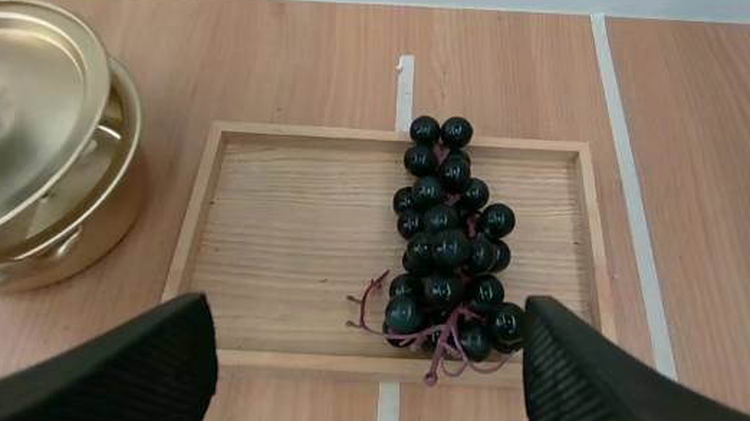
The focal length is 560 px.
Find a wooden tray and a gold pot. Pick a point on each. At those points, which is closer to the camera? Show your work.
Wooden tray: at (289, 227), depth: about 36.2 cm
Gold pot: at (46, 217), depth: about 28.7 cm
Compare the depths: 28.7 < 36.2
Closer: gold pot
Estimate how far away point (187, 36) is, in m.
0.46
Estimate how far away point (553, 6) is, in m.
0.48
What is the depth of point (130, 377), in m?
0.09
